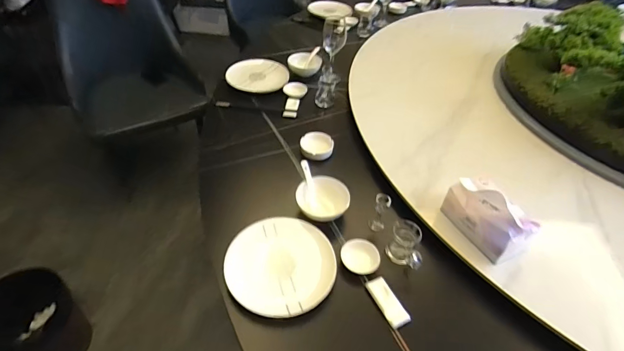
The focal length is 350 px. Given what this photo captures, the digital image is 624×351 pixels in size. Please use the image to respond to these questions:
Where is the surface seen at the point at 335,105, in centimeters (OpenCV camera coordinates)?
(7.2, -21.6, 107.4)

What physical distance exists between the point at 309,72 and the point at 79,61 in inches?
41.37

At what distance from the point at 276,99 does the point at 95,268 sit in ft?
3.50

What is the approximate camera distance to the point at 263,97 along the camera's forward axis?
1.08 m

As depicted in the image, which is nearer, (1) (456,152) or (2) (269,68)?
(1) (456,152)

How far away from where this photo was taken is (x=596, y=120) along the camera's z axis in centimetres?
90.8

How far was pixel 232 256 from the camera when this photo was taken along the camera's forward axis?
64.5cm

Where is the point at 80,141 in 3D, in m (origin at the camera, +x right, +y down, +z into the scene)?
(-1.036, -0.153, 1.565)

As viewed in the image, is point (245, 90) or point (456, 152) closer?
point (456, 152)

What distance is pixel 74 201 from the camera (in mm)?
1575

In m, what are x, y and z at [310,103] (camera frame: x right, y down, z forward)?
(-0.004, -0.219, 1.069)

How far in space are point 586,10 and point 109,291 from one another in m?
1.95

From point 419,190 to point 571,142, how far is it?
1.531 ft

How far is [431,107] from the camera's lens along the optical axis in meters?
1.03

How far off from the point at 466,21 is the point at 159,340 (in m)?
1.86

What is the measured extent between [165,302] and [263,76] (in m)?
0.95

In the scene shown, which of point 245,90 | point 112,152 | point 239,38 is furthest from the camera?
point 239,38

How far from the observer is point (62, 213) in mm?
1546

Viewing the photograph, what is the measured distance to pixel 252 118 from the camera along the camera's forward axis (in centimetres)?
99.7

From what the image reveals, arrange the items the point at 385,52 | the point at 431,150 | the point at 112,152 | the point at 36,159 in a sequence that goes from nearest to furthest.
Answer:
the point at 431,150 < the point at 385,52 < the point at 112,152 < the point at 36,159

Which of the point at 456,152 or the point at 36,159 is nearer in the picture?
the point at 456,152

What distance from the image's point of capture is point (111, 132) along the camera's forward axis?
163.4 centimetres

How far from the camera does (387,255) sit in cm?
70.0
